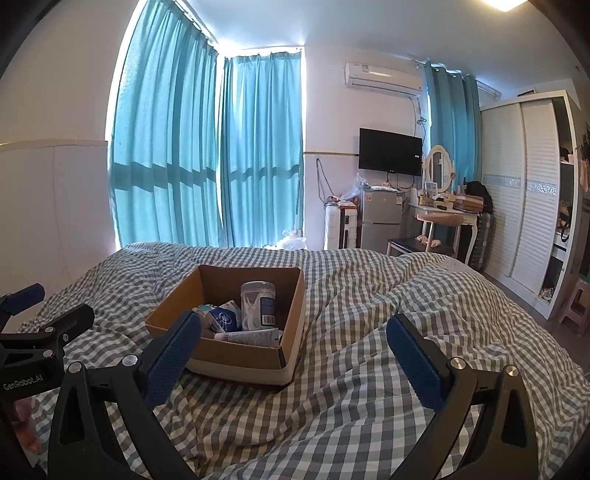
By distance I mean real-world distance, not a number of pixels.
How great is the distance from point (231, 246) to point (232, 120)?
57.37 inches

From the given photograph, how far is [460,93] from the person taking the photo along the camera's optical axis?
174.2 cm

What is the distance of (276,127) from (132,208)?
1.752m

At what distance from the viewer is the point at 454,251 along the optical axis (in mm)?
1487

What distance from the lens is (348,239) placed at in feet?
6.655

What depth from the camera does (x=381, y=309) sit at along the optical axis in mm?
419

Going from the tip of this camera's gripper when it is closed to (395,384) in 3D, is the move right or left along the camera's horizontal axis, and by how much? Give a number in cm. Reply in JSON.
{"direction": "right", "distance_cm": 11.0}

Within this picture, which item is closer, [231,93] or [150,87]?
[150,87]

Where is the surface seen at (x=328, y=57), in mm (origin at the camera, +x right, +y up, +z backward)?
(376, 2103, -1852)

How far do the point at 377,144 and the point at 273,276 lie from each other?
2.175 meters

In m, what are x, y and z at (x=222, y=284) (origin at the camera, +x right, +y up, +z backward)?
(-0.149, -0.075, -0.447)

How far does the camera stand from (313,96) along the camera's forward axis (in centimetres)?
203.3

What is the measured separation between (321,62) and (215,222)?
2.144 m

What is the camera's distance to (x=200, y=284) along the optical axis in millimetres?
438

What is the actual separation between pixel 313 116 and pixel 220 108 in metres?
1.031

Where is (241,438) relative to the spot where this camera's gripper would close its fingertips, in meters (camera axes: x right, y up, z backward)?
(-0.065, -0.191, -0.065)

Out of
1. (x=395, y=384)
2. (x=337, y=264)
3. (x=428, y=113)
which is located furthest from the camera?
(x=428, y=113)

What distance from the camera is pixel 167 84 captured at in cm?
111.5

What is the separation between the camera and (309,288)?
53.5 centimetres

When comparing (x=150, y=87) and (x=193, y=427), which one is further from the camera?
(x=150, y=87)

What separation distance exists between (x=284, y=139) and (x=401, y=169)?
1.298m

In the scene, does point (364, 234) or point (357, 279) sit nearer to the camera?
point (357, 279)

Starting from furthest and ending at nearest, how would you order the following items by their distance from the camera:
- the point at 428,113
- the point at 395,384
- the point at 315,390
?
the point at 428,113 → the point at 315,390 → the point at 395,384

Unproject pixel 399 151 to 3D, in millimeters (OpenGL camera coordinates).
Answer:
(1109, 1013, -2079)

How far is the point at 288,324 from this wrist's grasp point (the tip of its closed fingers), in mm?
165

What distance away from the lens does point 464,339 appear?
255 millimetres

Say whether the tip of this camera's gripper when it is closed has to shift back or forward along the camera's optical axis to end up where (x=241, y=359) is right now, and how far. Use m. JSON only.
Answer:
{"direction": "forward", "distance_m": 0.131}
